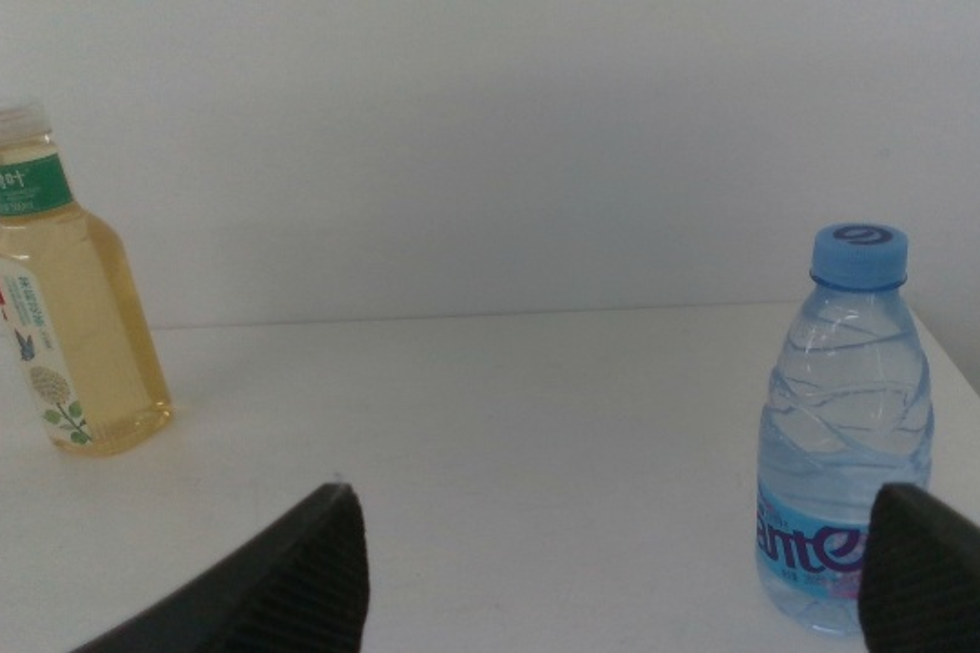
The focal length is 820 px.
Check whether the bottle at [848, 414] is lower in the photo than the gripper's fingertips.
no

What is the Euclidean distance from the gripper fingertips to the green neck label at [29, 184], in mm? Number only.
449

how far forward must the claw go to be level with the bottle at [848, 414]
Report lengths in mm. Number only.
161

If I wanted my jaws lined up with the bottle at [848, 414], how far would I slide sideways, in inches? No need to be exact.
right by 4

